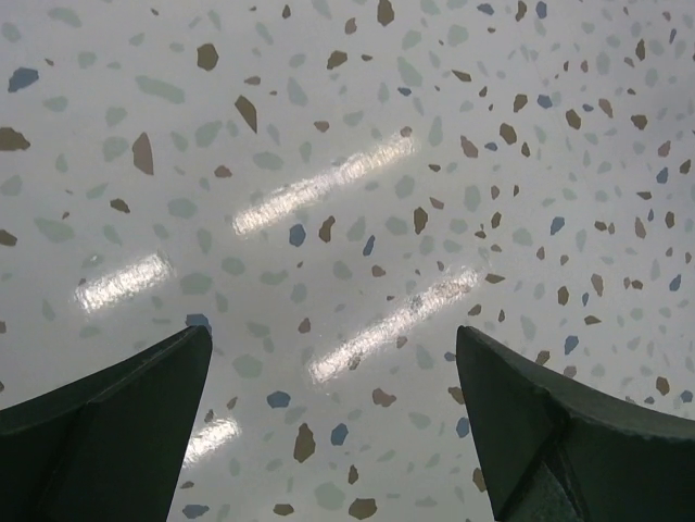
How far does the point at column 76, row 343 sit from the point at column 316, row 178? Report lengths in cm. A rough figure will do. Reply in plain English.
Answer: approx 19 centimeters
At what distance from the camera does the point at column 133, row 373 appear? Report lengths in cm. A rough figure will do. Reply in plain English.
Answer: Its depth is about 10 centimeters.
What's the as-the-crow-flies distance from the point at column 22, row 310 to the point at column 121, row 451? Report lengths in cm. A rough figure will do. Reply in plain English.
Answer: 22 centimeters or so.
